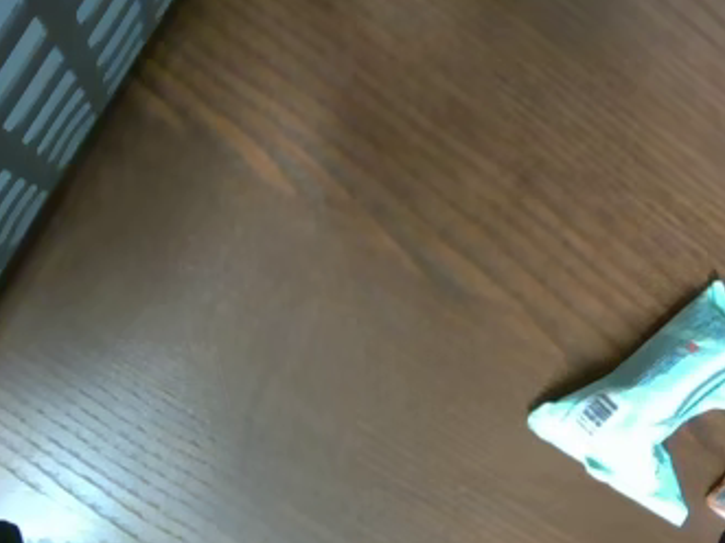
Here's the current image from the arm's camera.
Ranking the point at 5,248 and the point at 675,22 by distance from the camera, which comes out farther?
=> The point at 675,22
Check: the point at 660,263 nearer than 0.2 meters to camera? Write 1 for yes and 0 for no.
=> 0
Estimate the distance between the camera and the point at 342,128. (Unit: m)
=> 0.357 meters
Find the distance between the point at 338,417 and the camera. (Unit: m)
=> 0.350 meters
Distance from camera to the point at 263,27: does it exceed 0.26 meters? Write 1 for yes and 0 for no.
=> 1
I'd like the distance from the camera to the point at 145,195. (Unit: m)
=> 0.340 meters
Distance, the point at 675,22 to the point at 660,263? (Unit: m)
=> 0.130 meters
